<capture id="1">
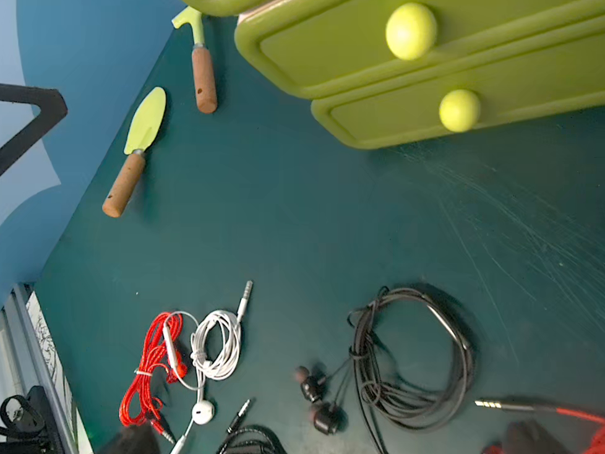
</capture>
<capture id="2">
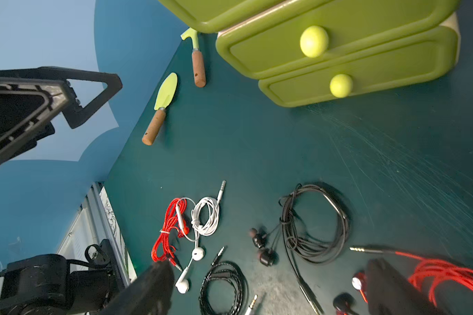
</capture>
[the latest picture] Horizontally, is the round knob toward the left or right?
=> Right.
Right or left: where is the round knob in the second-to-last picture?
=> Right.
